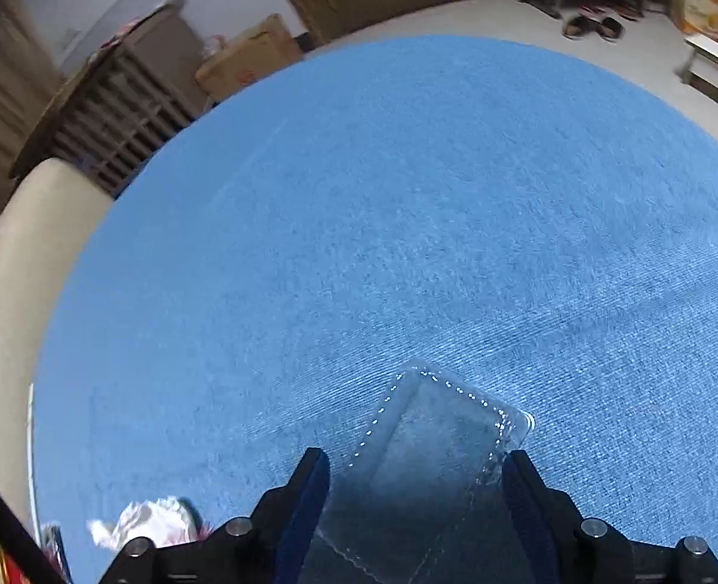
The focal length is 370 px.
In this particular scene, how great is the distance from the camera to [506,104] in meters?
0.216

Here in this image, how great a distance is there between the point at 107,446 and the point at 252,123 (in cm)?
33.5

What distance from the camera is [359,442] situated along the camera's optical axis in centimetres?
15.7

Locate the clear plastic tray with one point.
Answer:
(430, 475)

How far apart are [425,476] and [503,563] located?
0.169 ft

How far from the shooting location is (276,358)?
0.649ft

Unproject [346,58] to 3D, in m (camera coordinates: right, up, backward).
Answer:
(-0.023, 0.255, -0.341)

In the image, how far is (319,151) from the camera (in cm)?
26.8

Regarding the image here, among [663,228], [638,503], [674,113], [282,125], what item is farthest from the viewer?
[282,125]

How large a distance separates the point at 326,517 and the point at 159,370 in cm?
17.4

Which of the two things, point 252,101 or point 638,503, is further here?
point 252,101

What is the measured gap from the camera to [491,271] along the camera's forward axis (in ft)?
0.546

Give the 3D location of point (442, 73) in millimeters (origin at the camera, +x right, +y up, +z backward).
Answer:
(60, 184, -260)

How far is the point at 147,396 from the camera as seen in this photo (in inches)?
9.47

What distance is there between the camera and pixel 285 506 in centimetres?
8.3

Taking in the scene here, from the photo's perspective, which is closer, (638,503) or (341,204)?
(638,503)

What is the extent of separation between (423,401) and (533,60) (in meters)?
0.278

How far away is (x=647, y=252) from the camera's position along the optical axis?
0.137 m
